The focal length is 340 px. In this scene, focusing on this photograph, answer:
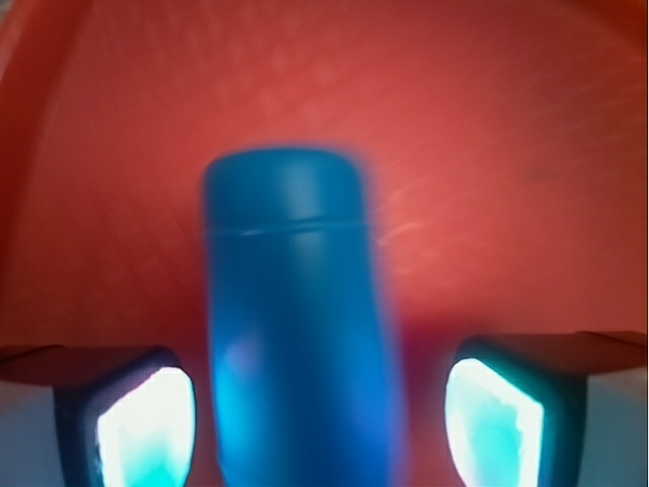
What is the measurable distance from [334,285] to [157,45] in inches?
3.73

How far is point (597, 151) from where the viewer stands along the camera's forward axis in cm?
10.7

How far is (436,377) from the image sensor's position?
0.103 metres

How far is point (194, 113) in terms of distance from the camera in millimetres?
102

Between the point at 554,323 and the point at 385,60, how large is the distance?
0.334ft

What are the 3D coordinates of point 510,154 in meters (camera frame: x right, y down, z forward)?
(0.066, -0.031, 0.106)

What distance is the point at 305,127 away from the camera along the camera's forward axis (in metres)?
0.104

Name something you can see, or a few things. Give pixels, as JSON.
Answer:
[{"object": "bottle", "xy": [295, 326]}]

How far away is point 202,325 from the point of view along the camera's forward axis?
0.101 metres

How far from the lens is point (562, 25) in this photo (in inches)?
4.25

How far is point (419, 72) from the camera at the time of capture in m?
0.105

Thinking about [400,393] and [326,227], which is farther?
[400,393]

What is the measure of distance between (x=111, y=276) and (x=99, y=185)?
0.093 feet

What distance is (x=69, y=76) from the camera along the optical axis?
99 mm

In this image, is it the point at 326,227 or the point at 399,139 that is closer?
the point at 326,227

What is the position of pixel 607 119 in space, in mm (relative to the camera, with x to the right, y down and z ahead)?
(107, -46, 108)

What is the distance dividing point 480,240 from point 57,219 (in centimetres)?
13.3
